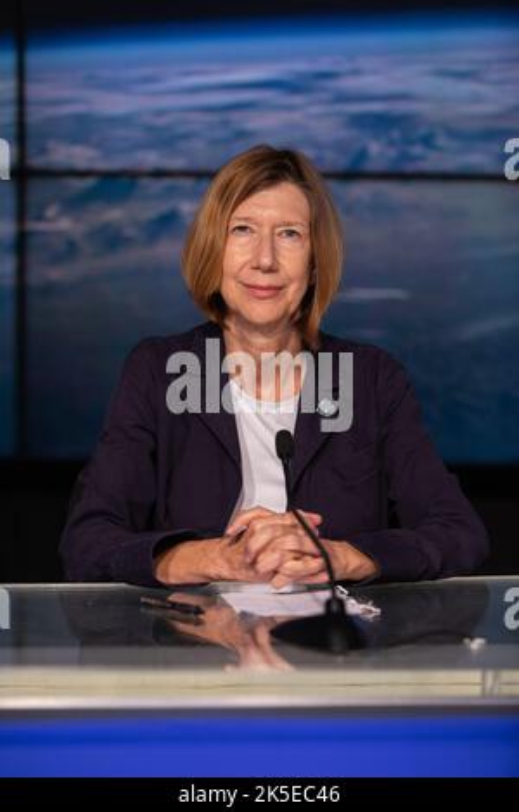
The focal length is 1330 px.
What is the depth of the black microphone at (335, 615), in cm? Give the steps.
Edges: (277, 432), (352, 651)
Actual size parallel to the image plane ~ 28.6 cm
Apparent size = sqrt((352 - 277)**2 + (651 - 432)**2) = 231 px
Distance from the camera = focal length * actual size / apparent size = 1330 * 28.6 / 231 = 164.7 cm
